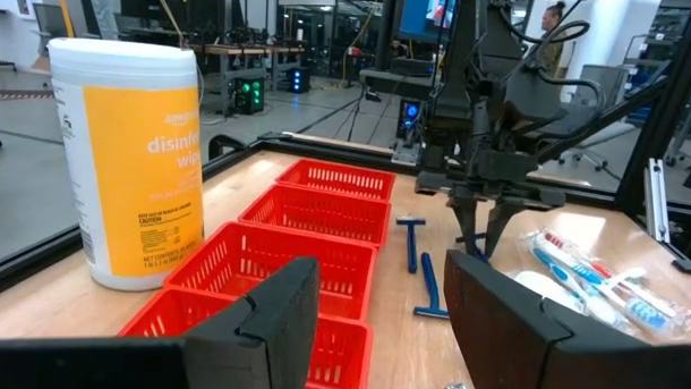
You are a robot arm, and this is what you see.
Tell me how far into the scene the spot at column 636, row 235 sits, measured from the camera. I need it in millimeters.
Depth: 589 mm.
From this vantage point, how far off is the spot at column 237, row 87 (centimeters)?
About 399.3 cm.
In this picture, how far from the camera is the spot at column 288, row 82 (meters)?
About 4.867 m from the camera.
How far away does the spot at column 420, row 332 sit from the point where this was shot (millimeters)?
That's 341 mm.
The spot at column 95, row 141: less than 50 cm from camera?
Yep
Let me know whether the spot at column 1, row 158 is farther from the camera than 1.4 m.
Yep
